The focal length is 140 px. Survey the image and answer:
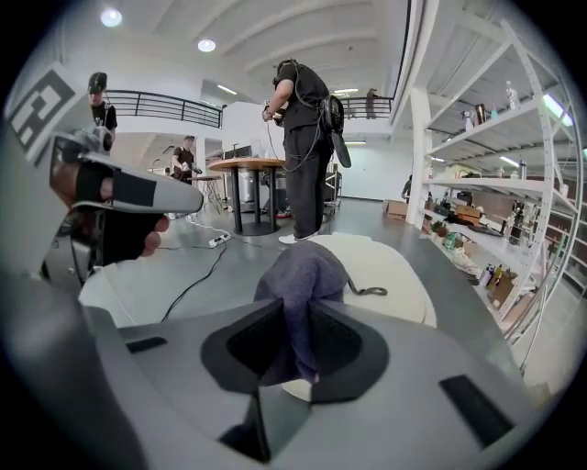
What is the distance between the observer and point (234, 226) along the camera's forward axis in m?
1.766

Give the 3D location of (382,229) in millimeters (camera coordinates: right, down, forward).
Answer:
(1171, -24, 1665)

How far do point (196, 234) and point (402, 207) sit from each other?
3159mm

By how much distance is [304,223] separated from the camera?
1118 mm

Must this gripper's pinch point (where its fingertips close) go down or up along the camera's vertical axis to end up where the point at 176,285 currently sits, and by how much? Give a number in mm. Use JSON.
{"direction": "down", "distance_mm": 272}

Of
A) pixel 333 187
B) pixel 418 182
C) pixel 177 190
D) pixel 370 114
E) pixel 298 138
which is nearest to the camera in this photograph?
pixel 177 190

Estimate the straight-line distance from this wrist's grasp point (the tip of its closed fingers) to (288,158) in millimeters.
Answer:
1085

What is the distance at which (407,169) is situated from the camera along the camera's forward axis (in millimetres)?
3998

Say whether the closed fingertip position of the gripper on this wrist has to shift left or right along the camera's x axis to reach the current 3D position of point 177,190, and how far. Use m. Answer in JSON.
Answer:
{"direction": "left", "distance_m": 0.084}

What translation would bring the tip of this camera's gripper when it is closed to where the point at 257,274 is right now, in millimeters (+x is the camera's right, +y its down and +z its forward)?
(-222, 216, 719)

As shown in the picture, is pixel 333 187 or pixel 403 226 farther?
pixel 333 187

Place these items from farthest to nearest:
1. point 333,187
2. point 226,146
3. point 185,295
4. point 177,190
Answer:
point 226,146
point 333,187
point 185,295
point 177,190

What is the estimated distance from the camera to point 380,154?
170.99 inches

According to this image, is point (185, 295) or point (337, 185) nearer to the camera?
point (185, 295)

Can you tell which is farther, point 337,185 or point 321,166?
point 337,185

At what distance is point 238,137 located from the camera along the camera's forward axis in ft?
13.181

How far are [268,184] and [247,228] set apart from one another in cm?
82.1

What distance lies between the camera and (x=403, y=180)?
4205mm

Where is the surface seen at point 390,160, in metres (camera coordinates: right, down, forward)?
(3.584, -2.634, 4.224)

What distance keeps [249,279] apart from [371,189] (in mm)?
5624

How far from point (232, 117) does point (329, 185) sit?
4.618 metres

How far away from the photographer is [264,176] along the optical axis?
6.934ft

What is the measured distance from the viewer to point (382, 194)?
15.589ft

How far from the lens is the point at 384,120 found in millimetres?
3137

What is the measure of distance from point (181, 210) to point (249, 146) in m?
4.243

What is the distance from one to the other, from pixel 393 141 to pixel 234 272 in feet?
20.373

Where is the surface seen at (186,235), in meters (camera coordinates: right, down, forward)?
(-1.281, 0.055, 1.412)
